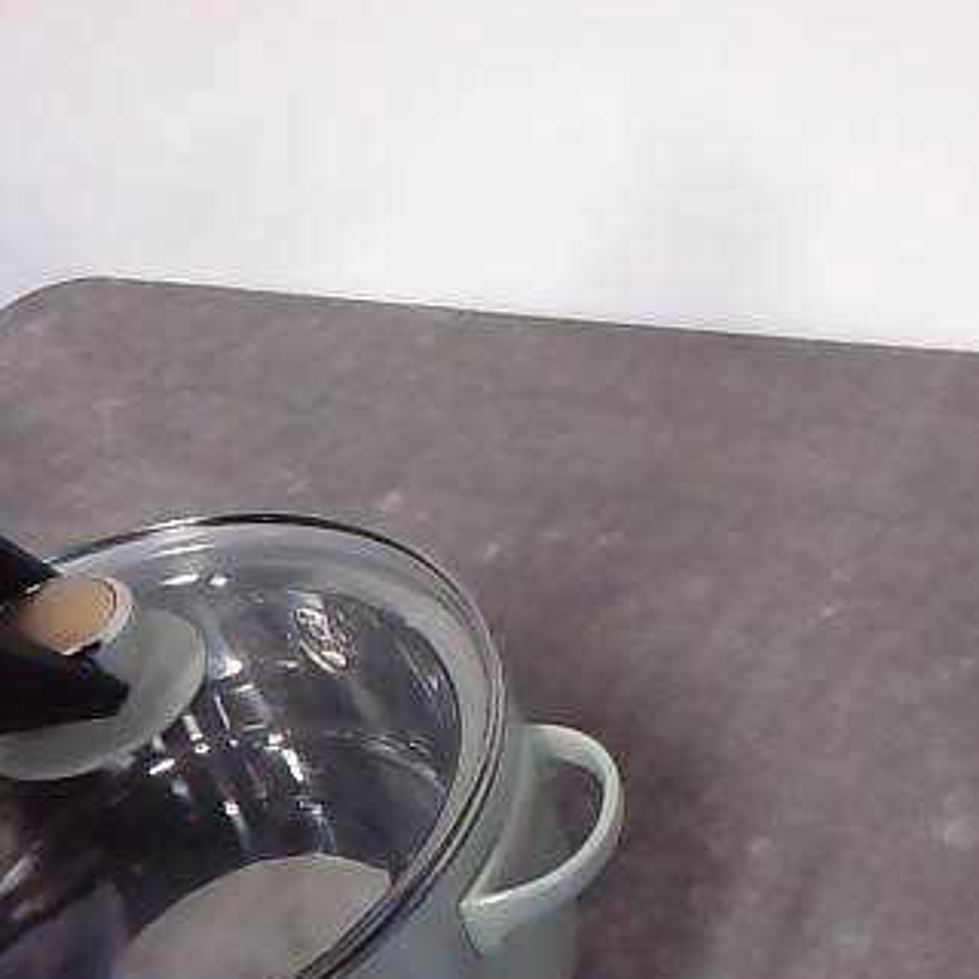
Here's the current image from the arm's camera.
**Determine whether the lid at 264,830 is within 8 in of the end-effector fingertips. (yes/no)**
no

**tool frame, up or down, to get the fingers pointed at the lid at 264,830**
down

